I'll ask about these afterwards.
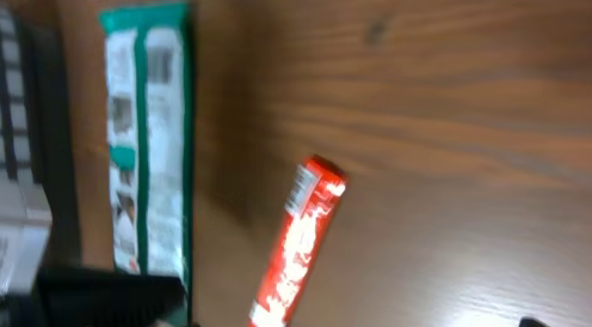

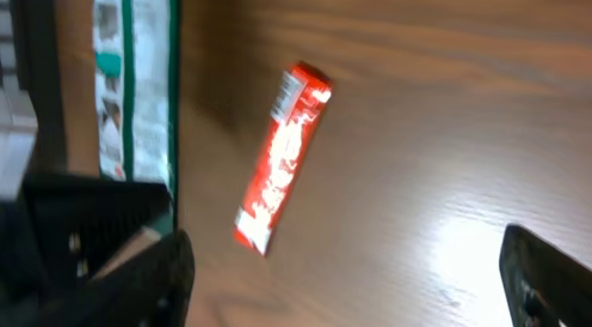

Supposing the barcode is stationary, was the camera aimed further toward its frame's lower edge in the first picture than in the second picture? No.
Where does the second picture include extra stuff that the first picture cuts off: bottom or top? Bottom.
